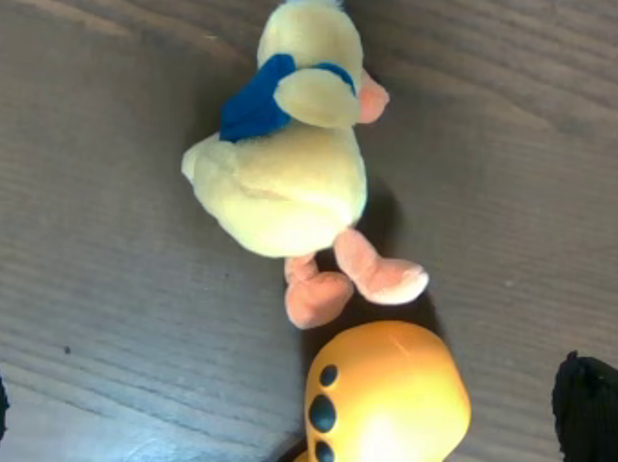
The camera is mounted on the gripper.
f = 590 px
**Question:** Does nudging the yellow plush duck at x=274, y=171 on its left side, as the camera sees it, move it closer or farther, relative to the orange toy animal?
**Answer:** Closer.

**Question:** Reading this photo left to right like a line of text, which comes first, the orange toy animal or the yellow plush duck?
**Answer:** The yellow plush duck.

